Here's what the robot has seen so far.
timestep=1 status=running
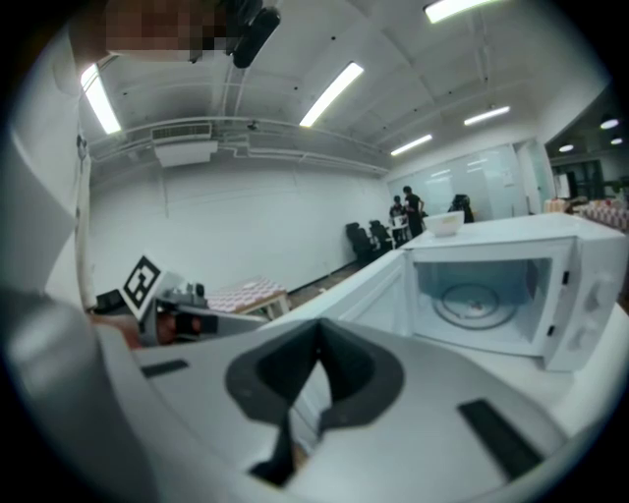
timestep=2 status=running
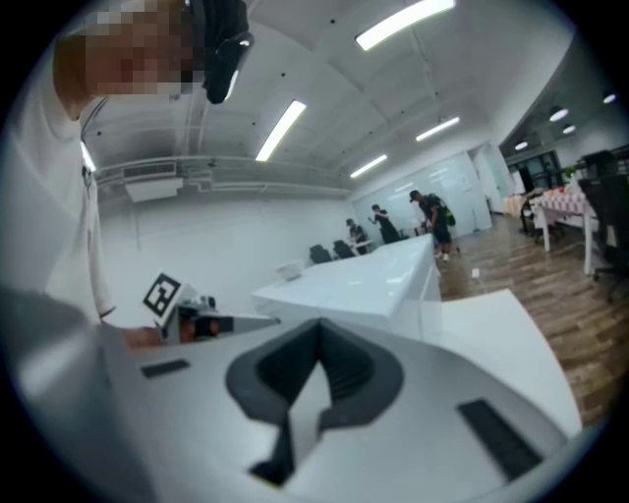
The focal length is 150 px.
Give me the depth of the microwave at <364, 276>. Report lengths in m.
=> 0.25
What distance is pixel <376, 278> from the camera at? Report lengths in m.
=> 0.22
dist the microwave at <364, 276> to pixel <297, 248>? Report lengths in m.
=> 3.70
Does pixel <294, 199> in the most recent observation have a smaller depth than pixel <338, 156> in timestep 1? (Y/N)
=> N.
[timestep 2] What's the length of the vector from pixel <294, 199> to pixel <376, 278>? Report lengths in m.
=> 4.35
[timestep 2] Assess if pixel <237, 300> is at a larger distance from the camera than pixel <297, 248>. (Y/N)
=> N.
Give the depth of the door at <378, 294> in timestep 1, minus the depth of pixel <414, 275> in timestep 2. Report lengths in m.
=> 0.08
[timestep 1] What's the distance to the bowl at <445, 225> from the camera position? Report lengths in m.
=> 0.27
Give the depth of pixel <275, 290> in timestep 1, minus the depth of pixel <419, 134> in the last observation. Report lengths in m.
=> -2.21
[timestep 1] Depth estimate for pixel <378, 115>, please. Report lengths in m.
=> 3.04
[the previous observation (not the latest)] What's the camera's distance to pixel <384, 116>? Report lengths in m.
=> 3.09
